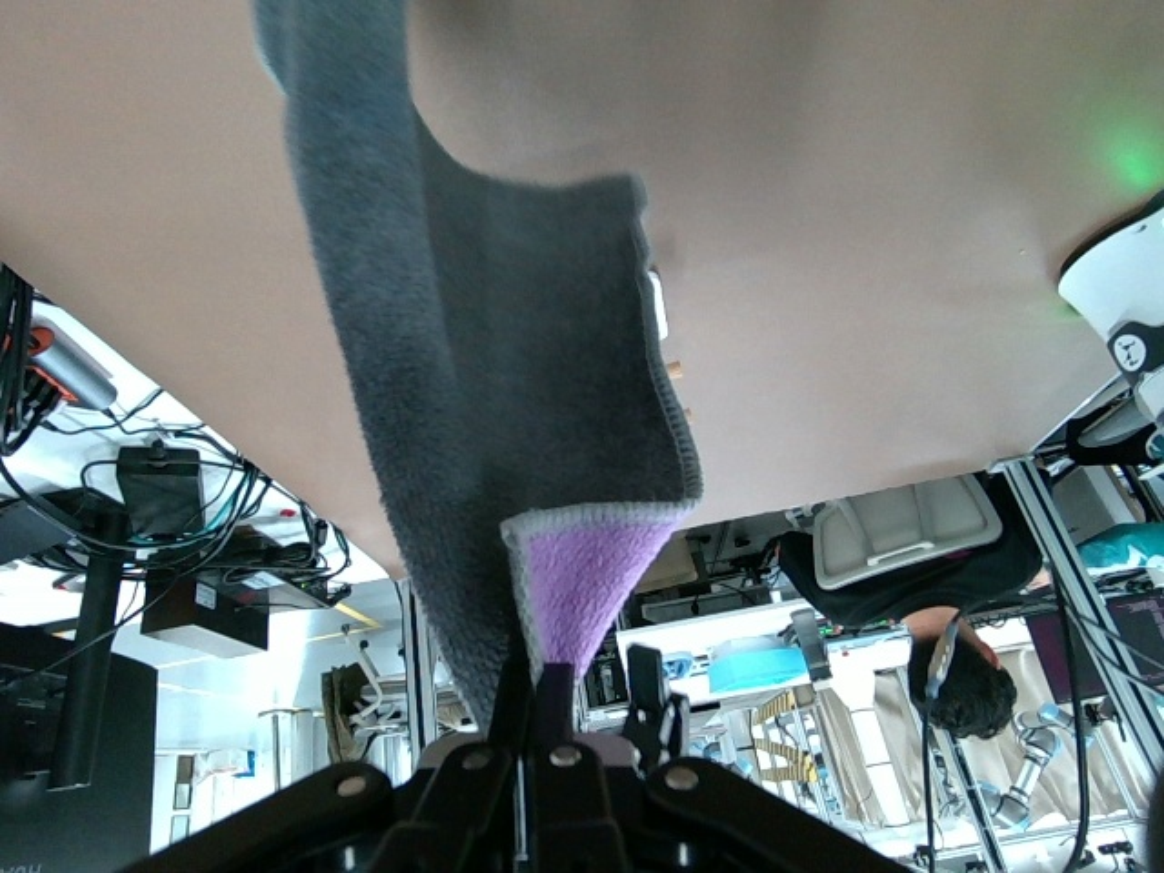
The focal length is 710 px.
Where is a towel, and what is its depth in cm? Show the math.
Position in the image: (491, 301)
Edges: (347, 370), (649, 287)
Size in the image = sqrt((649 - 347)^2 + (370 - 287)^2) = 313 px
True size: about 9.8 cm
Distance from the camera = focal length * true size / size in the image = 710 * 9.8 / 313 = 22.2 cm
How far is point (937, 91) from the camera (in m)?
0.514
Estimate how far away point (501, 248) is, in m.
0.233
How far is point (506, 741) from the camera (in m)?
0.125
